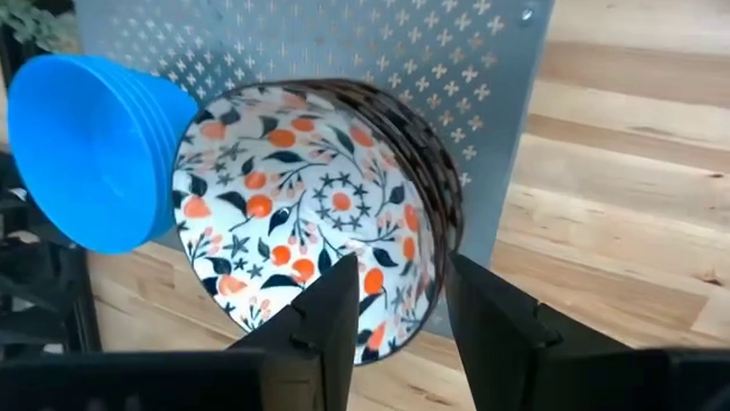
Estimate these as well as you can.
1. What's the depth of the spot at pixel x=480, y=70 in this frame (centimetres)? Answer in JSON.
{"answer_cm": 19.4}
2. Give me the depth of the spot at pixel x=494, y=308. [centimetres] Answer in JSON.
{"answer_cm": 7.2}
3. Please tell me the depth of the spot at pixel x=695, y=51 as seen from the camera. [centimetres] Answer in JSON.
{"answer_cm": 26.1}
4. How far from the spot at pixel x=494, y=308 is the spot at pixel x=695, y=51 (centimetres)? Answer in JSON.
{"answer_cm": 31.0}
